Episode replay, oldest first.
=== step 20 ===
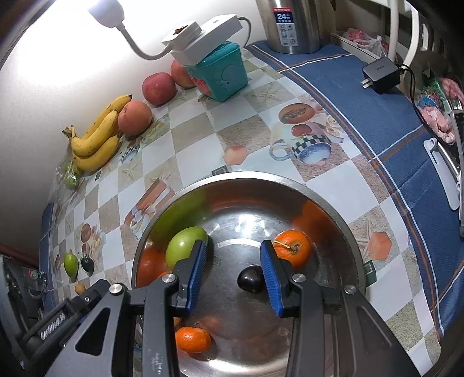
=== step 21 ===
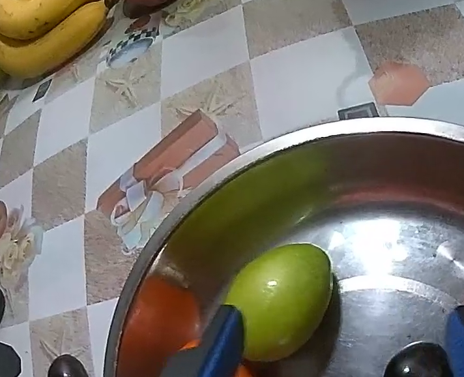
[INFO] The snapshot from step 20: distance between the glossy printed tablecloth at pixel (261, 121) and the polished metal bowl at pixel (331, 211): 6 inches
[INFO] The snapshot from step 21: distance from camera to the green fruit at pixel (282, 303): 6 inches
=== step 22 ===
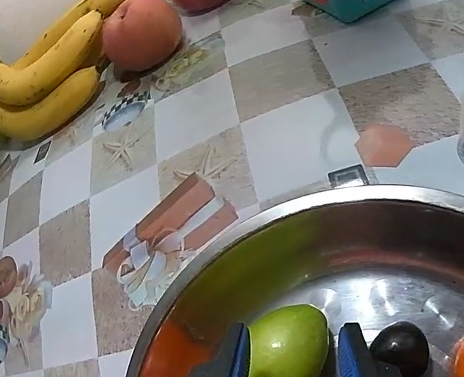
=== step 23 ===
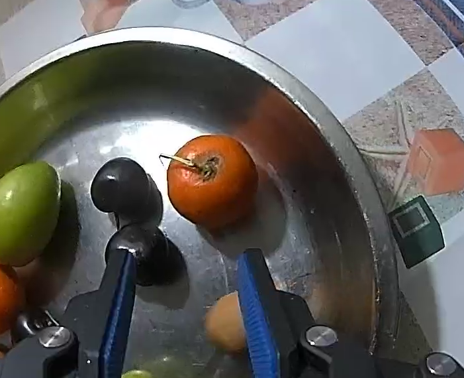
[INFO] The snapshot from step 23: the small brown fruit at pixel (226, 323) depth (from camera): 6 inches
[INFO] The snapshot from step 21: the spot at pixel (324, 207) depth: 7 inches
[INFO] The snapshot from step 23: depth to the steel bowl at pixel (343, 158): 6 inches
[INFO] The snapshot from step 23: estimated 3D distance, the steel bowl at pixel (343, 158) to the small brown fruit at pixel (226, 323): 3 inches
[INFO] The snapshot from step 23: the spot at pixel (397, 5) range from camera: 7 inches
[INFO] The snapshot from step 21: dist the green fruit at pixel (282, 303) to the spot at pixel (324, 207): 2 inches
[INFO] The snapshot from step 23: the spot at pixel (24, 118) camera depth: 8 inches
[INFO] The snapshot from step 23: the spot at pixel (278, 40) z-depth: 8 inches
